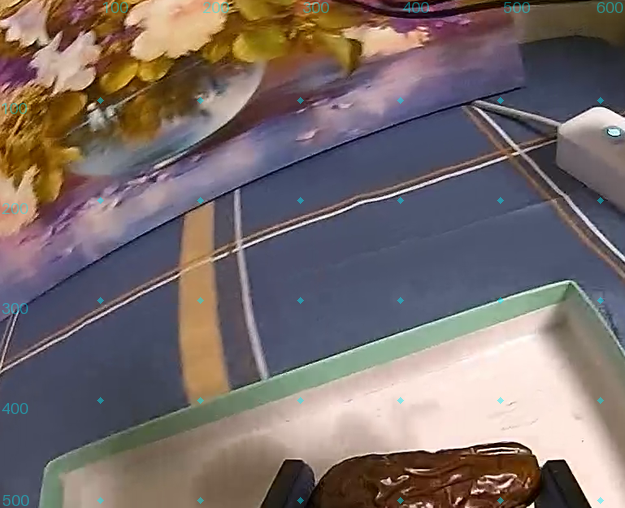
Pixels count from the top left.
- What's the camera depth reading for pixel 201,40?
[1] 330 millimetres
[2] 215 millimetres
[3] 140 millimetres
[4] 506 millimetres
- 1
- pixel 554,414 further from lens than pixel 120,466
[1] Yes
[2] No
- 2
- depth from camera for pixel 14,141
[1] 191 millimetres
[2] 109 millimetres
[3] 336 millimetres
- 3
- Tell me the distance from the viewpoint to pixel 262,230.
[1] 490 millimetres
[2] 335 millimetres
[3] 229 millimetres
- 2
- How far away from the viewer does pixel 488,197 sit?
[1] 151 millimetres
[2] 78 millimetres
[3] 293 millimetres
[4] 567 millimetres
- 3
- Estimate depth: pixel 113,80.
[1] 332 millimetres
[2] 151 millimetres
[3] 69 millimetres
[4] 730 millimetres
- 1
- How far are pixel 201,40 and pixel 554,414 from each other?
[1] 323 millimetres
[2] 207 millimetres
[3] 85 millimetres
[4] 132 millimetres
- 1
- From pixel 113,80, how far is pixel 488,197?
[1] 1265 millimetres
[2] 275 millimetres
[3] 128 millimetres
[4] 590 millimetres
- 2
